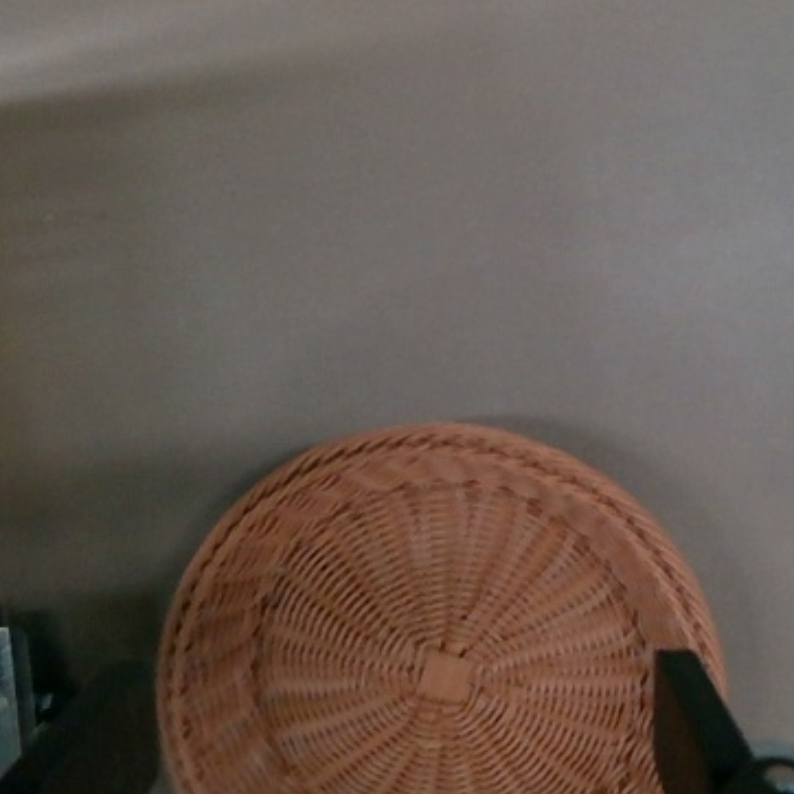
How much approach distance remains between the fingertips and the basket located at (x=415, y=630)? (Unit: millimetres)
Ignoring sideways offset, the basket located at (x=415, y=630) is ahead of the fingertips along the gripper's axis by 289 mm.
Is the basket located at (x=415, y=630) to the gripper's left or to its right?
In this image, the basket located at (x=415, y=630) sits on the gripper's left.
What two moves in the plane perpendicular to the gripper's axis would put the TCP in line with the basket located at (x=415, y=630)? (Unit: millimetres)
The in-plane displacement from the gripper axis to the basket located at (x=415, y=630) amounts to 48 mm left and 136 mm down.
